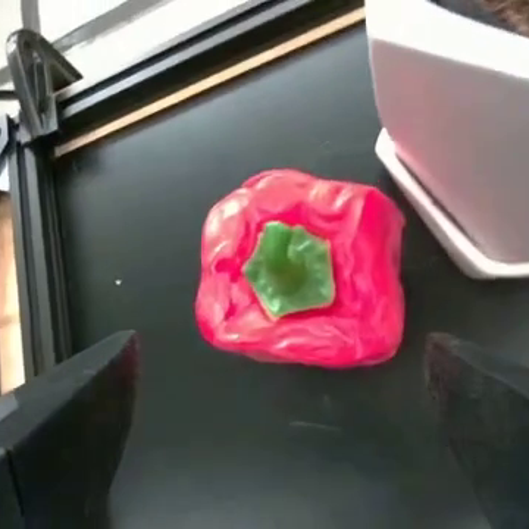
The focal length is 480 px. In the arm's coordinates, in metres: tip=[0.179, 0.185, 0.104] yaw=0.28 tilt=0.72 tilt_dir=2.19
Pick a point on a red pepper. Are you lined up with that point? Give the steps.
Red pepper: at (303, 287)
Spot straight below the gripper: (310, 370)
Gap right in the image ~ 0.001 m
Gap up in the image ~ 0.024 m
Image right, in the arm's axes = (cos(yaw), sin(yaw)) = (cos(0.28), sin(0.28)) = (0.961, 0.276)
Image up, in the arm's axes = (-sin(yaw), cos(yaw)) = (-0.276, 0.961)
Move = gap right * image right + gap up * image up = 0.001 * (0.961, 0.276) + 0.024 * (-0.276, 0.961) = (-0.006, 0.023) m
Target = tip + move = (0.179, 0.185) + (-0.006, 0.023) = (0.173, 0.208) m
Length of the move = sqrt((-0.006)**2 + 0.023**2) = 0.024 m
Lined up (within 0.02 m)? 0.024 >= 0.02, so no
